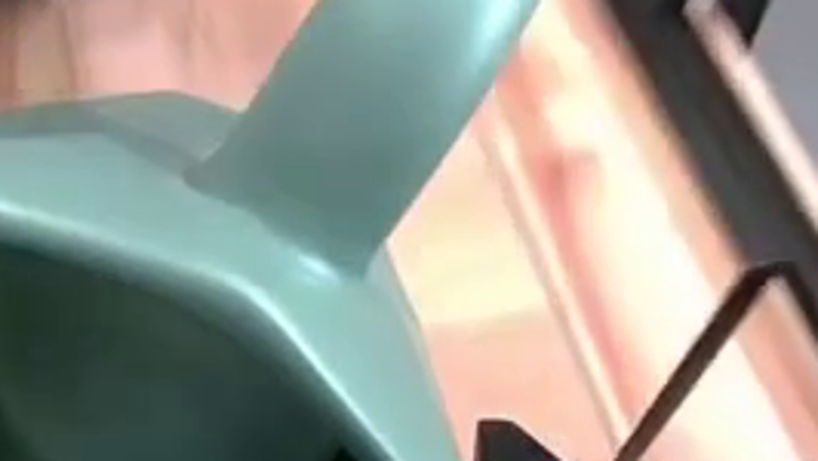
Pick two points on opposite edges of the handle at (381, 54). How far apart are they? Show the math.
True size ≈ 1.8 cm
Endpoints: (313, 7), (470, 116)
Apparent size = √((470 − 313)² + (116 − 7)²) = 191 px
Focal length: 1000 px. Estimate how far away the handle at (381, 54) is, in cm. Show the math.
Depth = focal length × true size ÷ apparent size = 1000 × 1.8 ÷ 191 = 9.4 cm
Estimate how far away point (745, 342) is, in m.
0.447
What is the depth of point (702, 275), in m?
0.464
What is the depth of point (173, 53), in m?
0.534
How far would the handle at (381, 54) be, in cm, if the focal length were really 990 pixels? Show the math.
Depth = focal length × true size ÷ apparent size = 990 × 1.8 ÷ 191 = 9.3 cm
